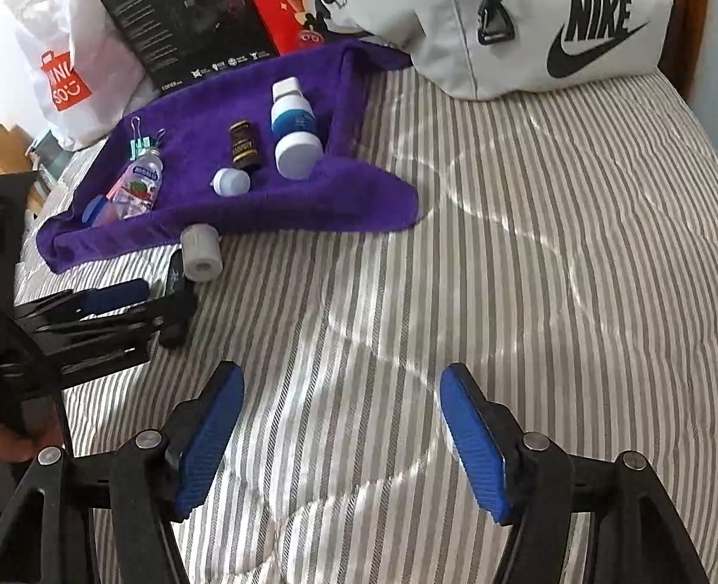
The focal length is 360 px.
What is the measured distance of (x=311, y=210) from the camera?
222 millimetres

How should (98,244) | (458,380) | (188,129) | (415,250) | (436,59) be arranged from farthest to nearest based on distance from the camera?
(188,129), (98,244), (436,59), (415,250), (458,380)

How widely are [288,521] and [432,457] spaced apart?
0.084 meters

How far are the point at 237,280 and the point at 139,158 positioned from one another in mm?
193

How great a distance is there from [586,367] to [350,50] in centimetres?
32.3

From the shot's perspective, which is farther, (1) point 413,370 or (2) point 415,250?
(2) point 415,250

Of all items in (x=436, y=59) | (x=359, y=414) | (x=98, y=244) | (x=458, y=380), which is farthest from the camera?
(x=98, y=244)

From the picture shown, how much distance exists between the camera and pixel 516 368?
17.4 centimetres

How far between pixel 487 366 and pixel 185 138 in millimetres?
378

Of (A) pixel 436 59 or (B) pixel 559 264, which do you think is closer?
(B) pixel 559 264

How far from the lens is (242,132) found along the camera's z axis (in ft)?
0.995

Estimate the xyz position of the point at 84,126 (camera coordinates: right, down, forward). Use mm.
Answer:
(-436, -260, 409)

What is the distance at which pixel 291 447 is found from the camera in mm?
182

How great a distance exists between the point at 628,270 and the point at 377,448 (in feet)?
0.593

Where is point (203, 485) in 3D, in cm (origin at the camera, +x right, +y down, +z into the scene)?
(-3.8, 4.9, 7.5)

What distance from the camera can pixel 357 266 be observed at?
224mm

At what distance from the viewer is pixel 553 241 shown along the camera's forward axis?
0.200m

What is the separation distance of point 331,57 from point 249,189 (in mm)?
164

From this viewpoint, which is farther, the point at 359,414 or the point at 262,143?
the point at 262,143

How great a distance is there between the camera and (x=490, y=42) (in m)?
0.205

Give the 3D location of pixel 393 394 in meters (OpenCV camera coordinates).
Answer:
(0.018, 0.054, 0.184)

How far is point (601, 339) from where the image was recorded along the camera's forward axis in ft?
0.549

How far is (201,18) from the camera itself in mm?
329
